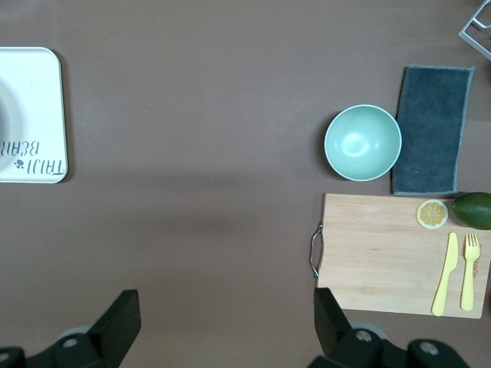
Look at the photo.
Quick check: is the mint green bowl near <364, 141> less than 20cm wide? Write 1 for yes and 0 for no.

1

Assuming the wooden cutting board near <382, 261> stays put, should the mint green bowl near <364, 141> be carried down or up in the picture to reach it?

down

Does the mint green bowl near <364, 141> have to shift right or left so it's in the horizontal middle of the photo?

left

